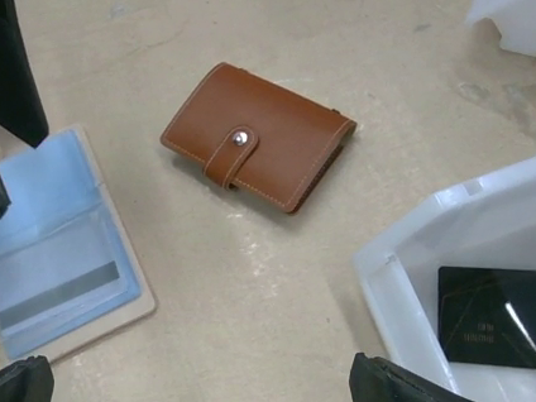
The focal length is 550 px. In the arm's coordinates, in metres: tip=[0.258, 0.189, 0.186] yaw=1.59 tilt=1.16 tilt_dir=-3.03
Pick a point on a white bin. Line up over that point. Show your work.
White bin: pixel (472, 199)
Where the gripper would land: (270, 397)
Offset right in the picture ≈ 0.102 m
Offset up in the picture ≈ 0.079 m
Picture right, in the arm's axes = (cos(yaw), sin(yaw)) = (cos(1.59), sin(1.59)) = (-0.019, 1.000)
Picture up, in the arm's axes = (-sin(yaw), cos(yaw)) = (-1.000, -0.019)
Move = offset right · picture right + offset up · picture up = 0.102 · (-0.019, 1.000) + 0.079 · (-1.000, -0.019) = (-0.081, 0.100) m
New position = tip + move = (0.258, 0.189) + (-0.081, 0.100) = (0.177, 0.289) m
Length of the move = √((-0.081)² + 0.100²) = 0.129 m
Lined up before moving (within 0.02 m)? 0.129 ≥ 0.02, so no
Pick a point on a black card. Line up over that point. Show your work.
Black card: pixel (525, 320)
Where the gripper would land: (270, 397)
Offset right in the picture ≈ 0.139 m
Offset up in the picture ≈ 0.037 m
Picture right, in the arm's axes = (cos(yaw), sin(yaw)) = (cos(1.59), sin(1.59)) = (-0.019, 1.000)
Picture up, in the arm's axes = (-sin(yaw), cos(yaw)) = (-1.000, -0.019)
Move = offset right · picture right + offset up · picture up = 0.139 · (-0.019, 1.000) + 0.037 · (-1.000, -0.019) = (-0.040, 0.138) m
New position = tip + move = (0.258, 0.189) + (-0.040, 0.138) = (0.218, 0.327) m
Length of the move = √((-0.040)² + 0.138²) = 0.144 m
Lined up before moving (within 0.02 m)? 0.144 ≥ 0.02, so no
